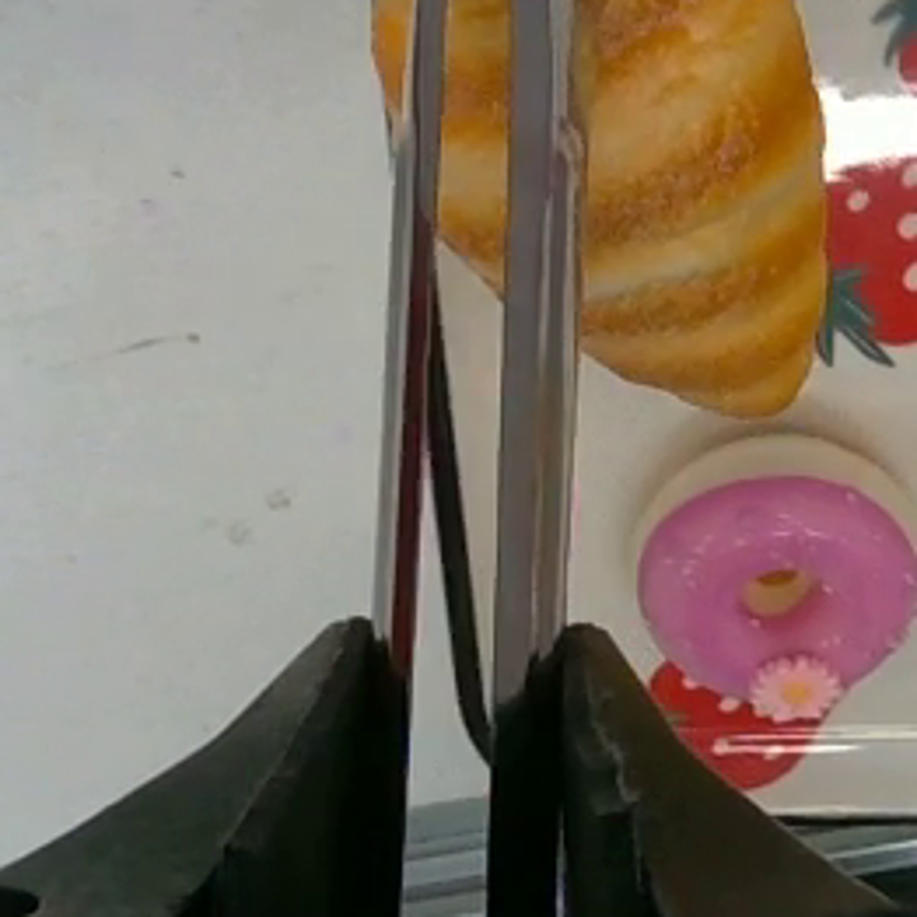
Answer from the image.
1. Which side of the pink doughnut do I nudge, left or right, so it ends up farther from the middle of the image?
left
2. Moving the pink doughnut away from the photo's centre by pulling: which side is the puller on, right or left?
right
